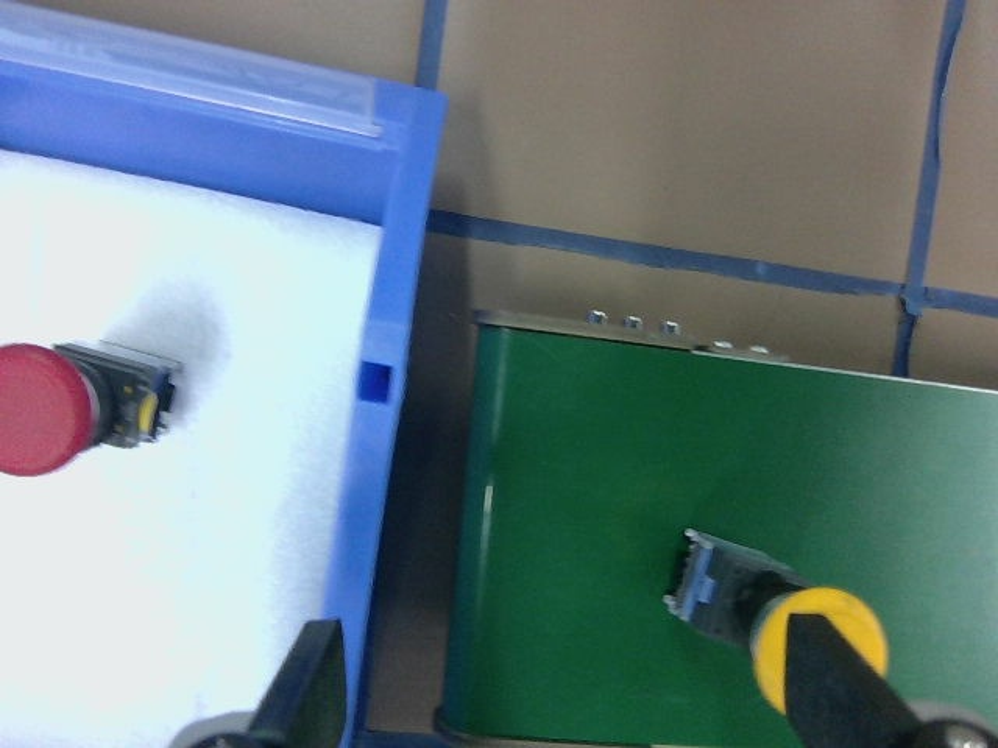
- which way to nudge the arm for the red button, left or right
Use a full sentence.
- For alignment with the red button, the direction of travel is left.
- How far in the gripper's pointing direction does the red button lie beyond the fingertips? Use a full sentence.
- Along where the gripper points, the separation between its tips and the red button is 4.9 cm.
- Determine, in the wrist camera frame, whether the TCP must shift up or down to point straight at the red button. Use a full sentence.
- From the wrist cam's viewpoint, getting the tool on the red button means going up.
